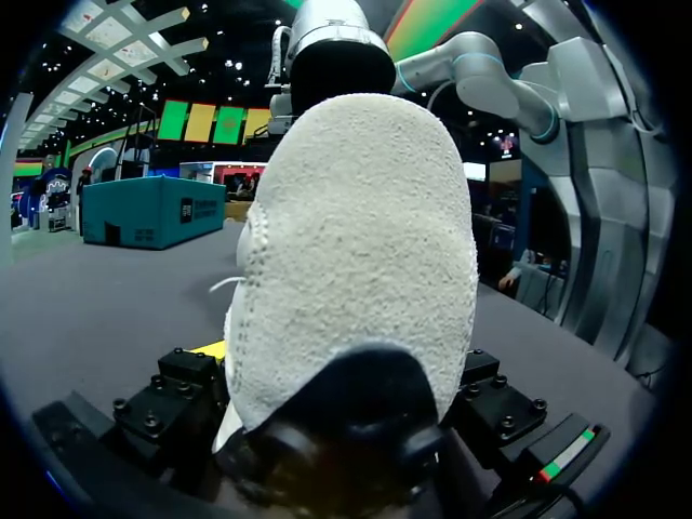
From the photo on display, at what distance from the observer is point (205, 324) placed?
158 mm

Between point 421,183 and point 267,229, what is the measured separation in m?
0.04

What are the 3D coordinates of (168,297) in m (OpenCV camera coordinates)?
(-0.174, 0.040, 0.184)

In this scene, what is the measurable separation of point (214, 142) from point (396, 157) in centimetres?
557.0

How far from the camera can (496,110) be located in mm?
326

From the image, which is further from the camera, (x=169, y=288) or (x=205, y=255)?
(x=205, y=255)

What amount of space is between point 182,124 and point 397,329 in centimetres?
612.2

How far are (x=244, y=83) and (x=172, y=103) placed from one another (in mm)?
1922

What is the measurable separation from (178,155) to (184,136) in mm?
466

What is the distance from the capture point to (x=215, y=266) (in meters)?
0.31

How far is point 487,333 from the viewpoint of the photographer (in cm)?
18.7

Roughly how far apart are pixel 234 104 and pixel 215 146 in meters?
1.12

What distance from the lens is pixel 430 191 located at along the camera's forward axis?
0.181ft

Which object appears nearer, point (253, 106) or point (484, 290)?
point (484, 290)

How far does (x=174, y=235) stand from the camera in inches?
15.00

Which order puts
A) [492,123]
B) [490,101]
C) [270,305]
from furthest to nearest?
[492,123] → [490,101] → [270,305]

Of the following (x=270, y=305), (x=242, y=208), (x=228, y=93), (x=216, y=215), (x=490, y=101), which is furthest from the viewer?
(x=228, y=93)

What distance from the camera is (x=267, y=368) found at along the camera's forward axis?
48 millimetres

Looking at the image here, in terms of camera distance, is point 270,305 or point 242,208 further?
point 242,208

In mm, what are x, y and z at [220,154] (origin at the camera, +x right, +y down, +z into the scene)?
(-2637, -2339, 4229)

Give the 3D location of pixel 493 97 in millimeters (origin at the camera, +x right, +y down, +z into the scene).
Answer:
(314, -326, 294)

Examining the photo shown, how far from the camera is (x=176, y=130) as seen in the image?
3.75m

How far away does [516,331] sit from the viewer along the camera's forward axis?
0.19m
